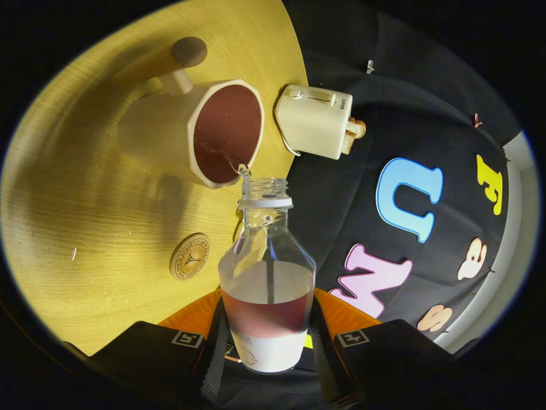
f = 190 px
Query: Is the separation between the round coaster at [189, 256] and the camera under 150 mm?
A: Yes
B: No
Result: B
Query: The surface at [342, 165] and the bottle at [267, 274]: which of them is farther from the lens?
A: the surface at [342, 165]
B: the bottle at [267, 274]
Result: A
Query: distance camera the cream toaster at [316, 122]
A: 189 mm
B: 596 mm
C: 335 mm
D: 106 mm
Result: C
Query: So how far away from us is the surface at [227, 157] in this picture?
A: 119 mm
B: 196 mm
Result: A
